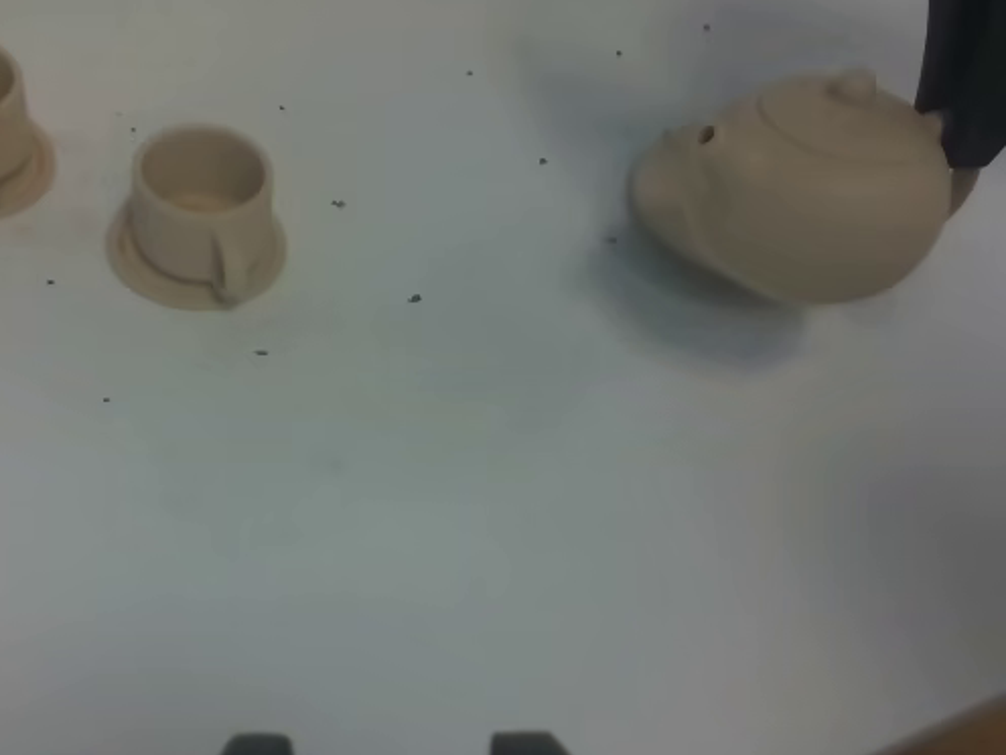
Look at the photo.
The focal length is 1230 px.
**i need the depth for the beige teapot
a. 20.1 cm
b. 4.3 cm
c. 43.2 cm
d. 9.3 cm**
c. 43.2 cm

**The knobbed lid at pixel (846, 116) is how far from the beige teapot at pixel (818, 187)?
a. 1.6 cm
b. 6.6 cm
c. 3.2 cm
d. 0.8 cm**
c. 3.2 cm

**Would you mind estimating how wide the beige teapot is?
a. 2.2 cm
b. 4.4 cm
c. 9.1 cm**
c. 9.1 cm

**Looking at this photo, what's the depth of the knobbed lid?
a. 20.9 cm
b. 9.8 cm
c. 93.8 cm
d. 44.3 cm**
d. 44.3 cm

